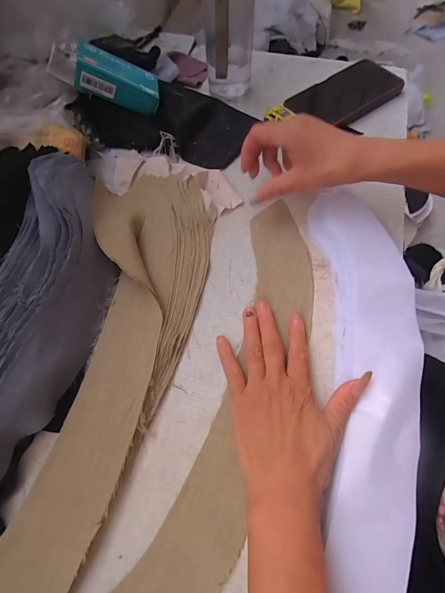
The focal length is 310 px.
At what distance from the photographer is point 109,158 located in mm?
397

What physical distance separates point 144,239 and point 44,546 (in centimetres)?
27.6

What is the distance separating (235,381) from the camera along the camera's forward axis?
27.0cm

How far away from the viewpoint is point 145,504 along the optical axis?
251 millimetres

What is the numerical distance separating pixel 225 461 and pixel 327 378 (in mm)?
116

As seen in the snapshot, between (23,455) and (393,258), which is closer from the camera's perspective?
(23,455)

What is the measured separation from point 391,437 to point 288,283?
16.2 centimetres

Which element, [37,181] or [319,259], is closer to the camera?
[37,181]

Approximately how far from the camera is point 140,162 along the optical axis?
39.5 cm

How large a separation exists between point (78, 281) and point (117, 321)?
5.1 cm

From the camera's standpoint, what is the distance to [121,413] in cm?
26.5

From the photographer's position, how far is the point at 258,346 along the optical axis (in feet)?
0.932

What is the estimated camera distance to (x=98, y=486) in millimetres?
241

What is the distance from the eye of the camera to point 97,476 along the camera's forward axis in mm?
244

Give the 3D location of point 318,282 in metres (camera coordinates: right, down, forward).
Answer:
(0.102, -0.015, 0.326)

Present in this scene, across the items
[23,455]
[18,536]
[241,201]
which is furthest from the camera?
[241,201]

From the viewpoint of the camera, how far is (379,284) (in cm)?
29.9

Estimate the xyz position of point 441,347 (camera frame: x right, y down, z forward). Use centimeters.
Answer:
(45.5, 10.6, 64.3)

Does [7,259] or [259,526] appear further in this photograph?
[7,259]

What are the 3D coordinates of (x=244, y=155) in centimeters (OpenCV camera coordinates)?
(2.3, -14.6, 32.3)

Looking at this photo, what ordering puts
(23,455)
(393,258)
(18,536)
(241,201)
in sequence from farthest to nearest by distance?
(241,201), (393,258), (23,455), (18,536)

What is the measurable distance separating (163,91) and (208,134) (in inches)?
3.73

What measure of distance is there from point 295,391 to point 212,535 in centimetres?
12.7
